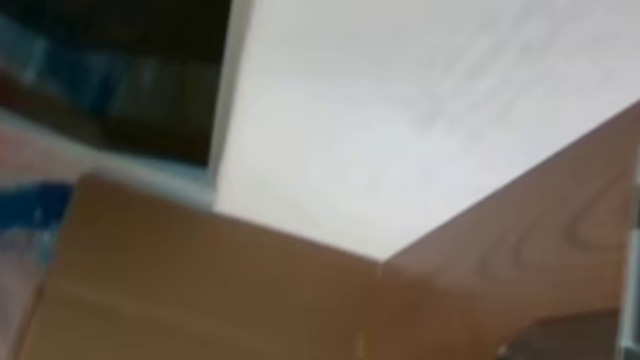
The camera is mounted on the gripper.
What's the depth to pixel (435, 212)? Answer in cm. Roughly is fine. 101cm.
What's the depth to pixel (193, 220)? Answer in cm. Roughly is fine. 129cm.
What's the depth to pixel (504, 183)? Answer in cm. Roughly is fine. 84cm.
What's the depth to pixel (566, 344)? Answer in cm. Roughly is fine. 58cm.
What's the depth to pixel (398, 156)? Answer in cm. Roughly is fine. 85cm.
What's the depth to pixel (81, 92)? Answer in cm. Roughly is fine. 107cm.
